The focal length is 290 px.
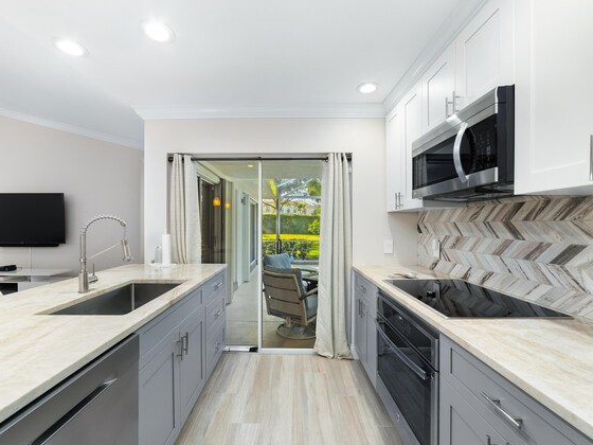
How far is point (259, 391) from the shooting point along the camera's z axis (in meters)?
2.27

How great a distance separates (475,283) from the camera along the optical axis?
76.6 inches

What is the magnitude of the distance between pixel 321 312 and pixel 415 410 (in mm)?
1468

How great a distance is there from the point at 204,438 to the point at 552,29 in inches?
104

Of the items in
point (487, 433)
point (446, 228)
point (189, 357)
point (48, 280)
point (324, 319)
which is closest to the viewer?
point (487, 433)

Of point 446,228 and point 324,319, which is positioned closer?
point 446,228

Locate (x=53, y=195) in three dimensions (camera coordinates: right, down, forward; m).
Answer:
(-3.28, -0.36, 3.78)

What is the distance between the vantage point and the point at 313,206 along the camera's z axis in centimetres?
310

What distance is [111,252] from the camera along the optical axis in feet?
13.0

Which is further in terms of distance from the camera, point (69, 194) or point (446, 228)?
point (69, 194)

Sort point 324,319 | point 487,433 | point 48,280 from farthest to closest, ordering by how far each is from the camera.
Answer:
point 48,280 > point 324,319 > point 487,433

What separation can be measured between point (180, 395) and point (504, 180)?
2.01 metres

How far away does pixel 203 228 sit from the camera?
318cm

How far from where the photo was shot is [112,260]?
4001mm

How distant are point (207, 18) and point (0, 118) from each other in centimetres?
396

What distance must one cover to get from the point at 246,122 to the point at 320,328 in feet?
7.30

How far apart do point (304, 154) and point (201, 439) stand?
8.11 feet

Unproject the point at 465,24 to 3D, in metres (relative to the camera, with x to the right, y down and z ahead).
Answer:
(0.92, -1.08, 1.59)

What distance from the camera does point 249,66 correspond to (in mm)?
2139

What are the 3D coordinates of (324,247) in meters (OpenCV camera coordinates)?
(0.28, 0.25, 2.92)

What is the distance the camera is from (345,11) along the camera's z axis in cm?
160

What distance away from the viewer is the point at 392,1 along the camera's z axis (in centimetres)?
154

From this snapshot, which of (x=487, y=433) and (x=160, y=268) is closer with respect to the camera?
(x=487, y=433)
